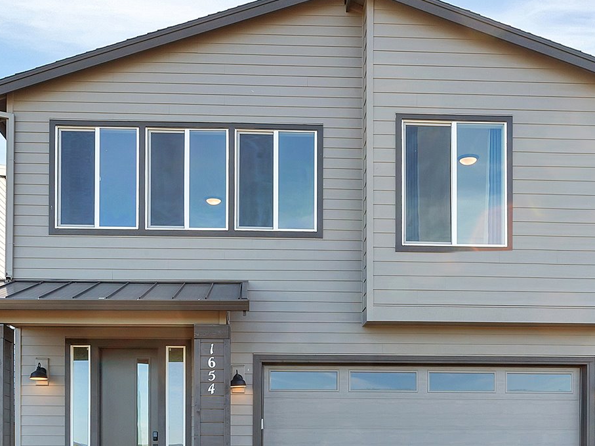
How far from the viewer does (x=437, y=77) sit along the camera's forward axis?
11.6 meters

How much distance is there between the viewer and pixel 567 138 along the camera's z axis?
38.0 ft

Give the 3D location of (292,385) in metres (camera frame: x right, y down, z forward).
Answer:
(-0.06, 2.05, 11.62)

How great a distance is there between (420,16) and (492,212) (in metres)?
2.61

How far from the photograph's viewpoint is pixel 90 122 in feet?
38.6

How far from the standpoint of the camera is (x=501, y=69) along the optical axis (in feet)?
38.4

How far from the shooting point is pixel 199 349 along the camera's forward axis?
1026cm

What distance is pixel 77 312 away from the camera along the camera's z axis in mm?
10470

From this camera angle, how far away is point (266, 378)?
11.6 meters

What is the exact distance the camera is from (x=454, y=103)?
11.6 metres

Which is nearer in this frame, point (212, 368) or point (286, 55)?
point (212, 368)

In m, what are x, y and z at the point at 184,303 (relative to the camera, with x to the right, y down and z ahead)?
(-1.24, 0.88, 10.12)

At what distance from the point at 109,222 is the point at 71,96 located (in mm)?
1680

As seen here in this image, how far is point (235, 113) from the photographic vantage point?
11919 millimetres

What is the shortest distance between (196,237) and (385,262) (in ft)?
7.85

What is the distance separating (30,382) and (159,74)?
13.8 feet

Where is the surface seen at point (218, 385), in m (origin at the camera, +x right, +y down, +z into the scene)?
(-0.87, 1.80, 10.16)

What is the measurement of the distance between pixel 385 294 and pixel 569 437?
3118 millimetres

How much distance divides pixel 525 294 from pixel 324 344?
2.55 meters
